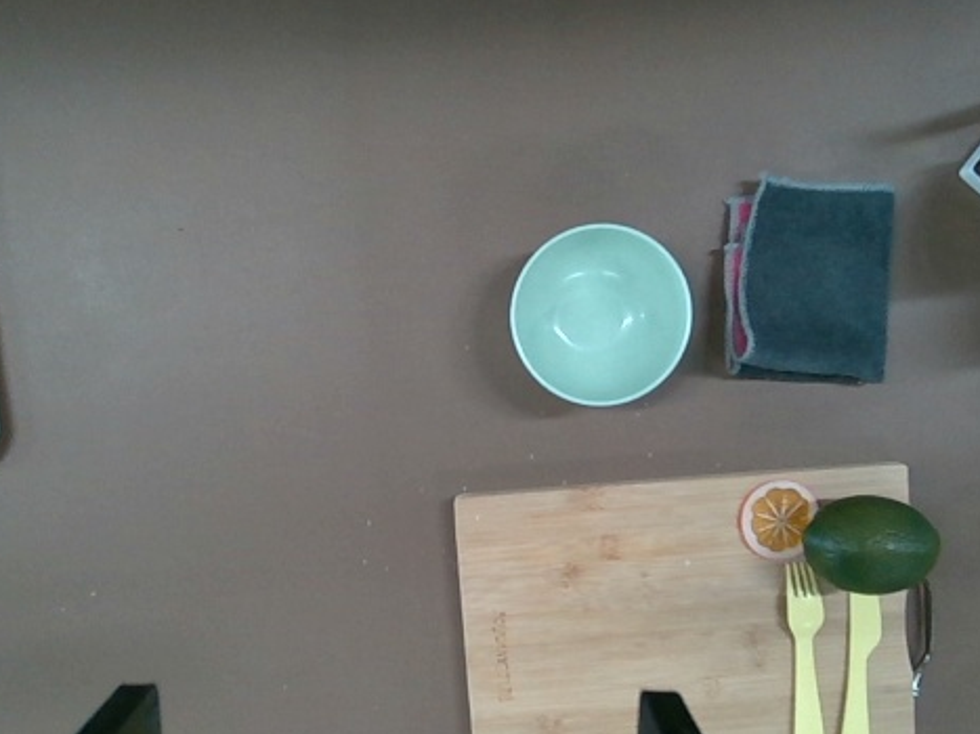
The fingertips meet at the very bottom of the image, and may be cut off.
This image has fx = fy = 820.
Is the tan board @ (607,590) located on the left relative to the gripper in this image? no
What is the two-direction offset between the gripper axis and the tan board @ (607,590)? It's 12.1 centimetres to the right and 11.7 centimetres down in the gripper's frame.
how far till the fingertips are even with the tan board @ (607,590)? Something like 41.3 centimetres.
